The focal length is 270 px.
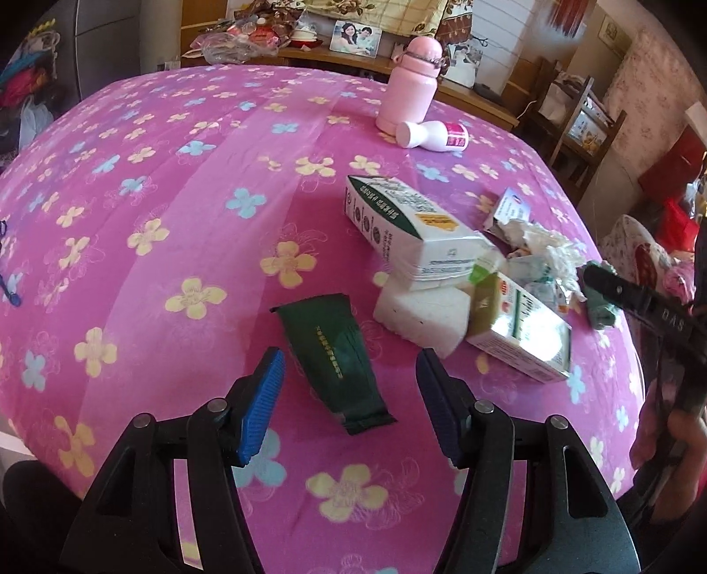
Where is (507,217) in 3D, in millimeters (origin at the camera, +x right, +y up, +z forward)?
(183, 84, 272)

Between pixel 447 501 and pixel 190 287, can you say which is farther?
pixel 190 287

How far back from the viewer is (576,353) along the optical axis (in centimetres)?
21.1

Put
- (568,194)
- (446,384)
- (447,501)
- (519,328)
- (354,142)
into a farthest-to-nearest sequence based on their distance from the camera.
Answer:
(568,194), (354,142), (519,328), (447,501), (446,384)

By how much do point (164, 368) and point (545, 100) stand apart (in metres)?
1.925

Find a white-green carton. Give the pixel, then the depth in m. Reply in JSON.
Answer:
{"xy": [407, 225], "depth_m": 0.149}

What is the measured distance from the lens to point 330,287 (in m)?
0.193

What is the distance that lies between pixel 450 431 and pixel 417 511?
102mm

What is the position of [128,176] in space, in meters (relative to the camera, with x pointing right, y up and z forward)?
(-0.256, 0.129, 0.216)

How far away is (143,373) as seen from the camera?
0.129 m

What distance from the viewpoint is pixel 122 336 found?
13.6cm

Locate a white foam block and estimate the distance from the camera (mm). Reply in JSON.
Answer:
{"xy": [420, 314], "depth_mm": 154}

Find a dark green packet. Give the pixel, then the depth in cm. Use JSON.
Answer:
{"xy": [336, 353], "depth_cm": 13.5}

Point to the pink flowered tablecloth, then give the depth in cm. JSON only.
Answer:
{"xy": [186, 186], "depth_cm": 22.2}

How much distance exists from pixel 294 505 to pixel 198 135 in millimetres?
399

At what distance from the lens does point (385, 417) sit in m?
0.133

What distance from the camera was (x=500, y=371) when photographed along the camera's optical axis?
0.600 ft

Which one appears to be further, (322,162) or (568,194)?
(568,194)

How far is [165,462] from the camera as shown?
0.056m

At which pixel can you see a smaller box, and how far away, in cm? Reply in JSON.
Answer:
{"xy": [522, 331], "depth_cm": 16.3}

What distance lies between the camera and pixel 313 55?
95.3cm

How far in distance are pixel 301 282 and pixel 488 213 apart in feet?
0.822
